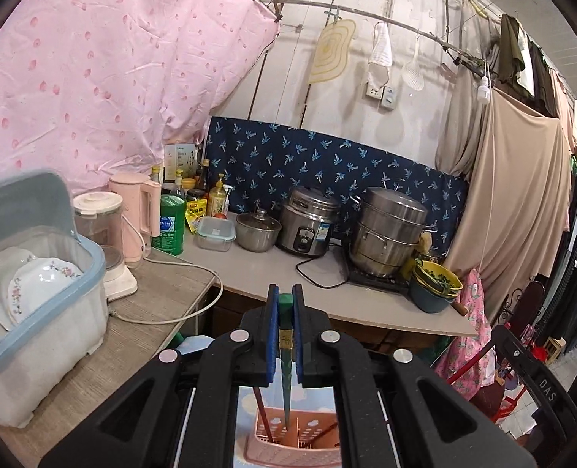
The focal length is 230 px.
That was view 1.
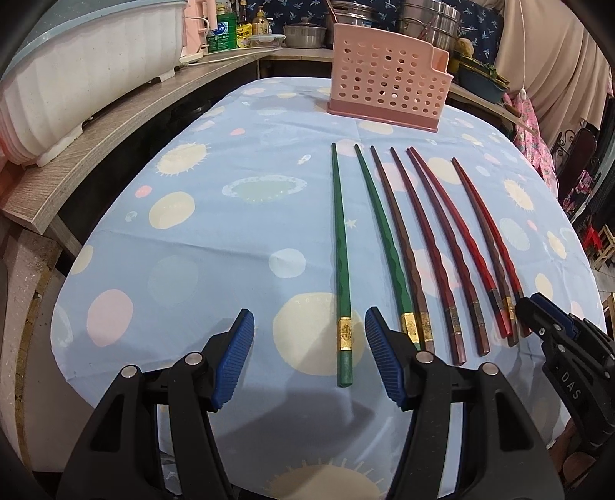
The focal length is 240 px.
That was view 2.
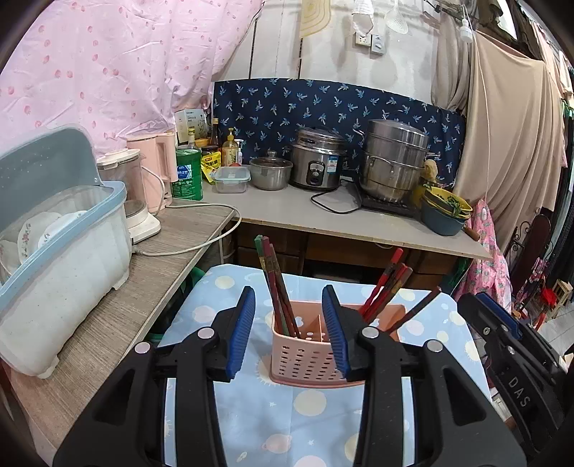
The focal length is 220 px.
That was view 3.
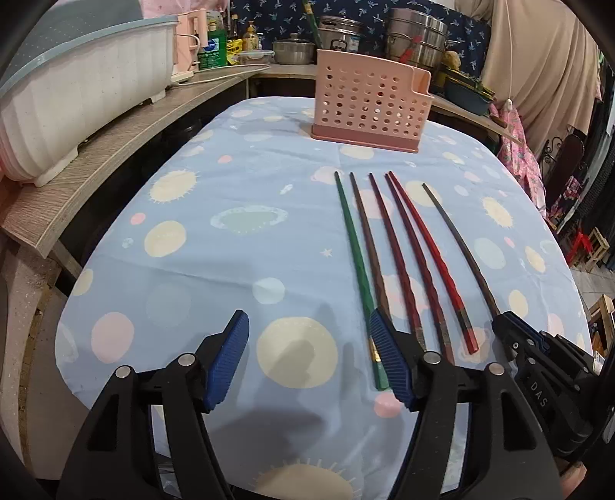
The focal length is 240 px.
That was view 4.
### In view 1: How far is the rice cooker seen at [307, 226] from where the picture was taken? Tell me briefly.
It's about 92.0 cm away.

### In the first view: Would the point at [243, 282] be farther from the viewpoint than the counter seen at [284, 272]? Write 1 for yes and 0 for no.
0

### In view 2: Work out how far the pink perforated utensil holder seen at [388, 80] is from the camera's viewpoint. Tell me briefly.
Depth: 25.8 cm.

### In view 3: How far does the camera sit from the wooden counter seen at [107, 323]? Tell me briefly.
About 26.5 cm from the camera.

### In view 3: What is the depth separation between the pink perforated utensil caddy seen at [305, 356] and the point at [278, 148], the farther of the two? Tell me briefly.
The gap is 92.9 cm.

